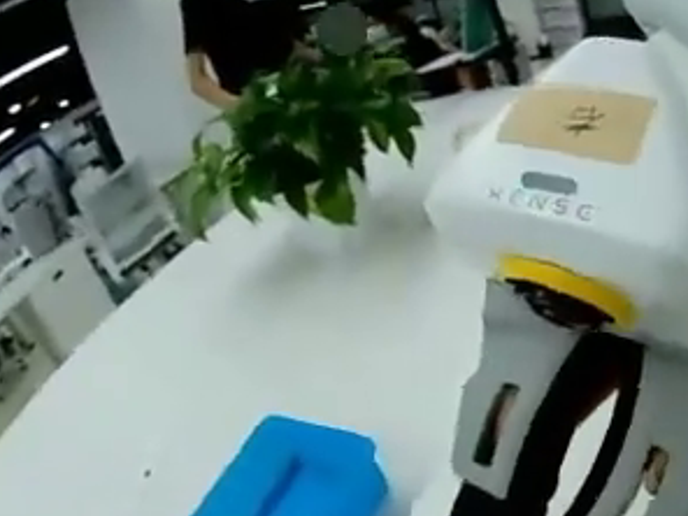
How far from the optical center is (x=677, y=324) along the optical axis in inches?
2.65

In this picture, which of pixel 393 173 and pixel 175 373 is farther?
pixel 393 173

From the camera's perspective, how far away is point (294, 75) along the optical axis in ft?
2.119

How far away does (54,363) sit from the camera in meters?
2.481

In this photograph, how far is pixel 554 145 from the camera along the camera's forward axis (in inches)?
2.76

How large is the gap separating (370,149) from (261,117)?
685mm

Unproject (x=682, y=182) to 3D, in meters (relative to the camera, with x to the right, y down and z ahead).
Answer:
(0.045, -0.013, 0.056)

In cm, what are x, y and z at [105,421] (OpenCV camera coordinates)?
(-35.9, 20.9, 63.0)

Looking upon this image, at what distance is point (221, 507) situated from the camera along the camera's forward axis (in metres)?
0.352

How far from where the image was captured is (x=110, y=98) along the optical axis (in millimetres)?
3126

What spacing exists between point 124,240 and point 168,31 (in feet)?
3.999

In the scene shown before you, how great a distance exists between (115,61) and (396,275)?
10.309 feet

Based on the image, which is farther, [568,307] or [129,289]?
[129,289]

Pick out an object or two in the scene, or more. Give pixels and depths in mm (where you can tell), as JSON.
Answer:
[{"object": "leafy plant", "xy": [298, 152]}, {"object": "person", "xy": [242, 15], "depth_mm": 1411}]

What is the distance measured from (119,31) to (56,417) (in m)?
2.844

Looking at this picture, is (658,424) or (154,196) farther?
(154,196)

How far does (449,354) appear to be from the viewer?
0.462m

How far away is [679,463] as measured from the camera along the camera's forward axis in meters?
0.091
